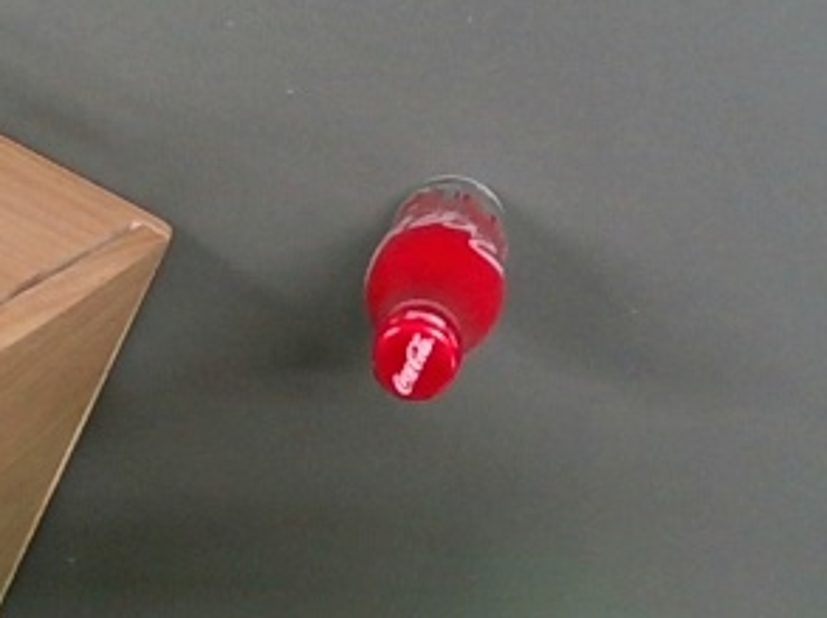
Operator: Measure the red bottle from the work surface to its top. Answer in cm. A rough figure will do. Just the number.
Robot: 18
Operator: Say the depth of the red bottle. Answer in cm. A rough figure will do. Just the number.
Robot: 37
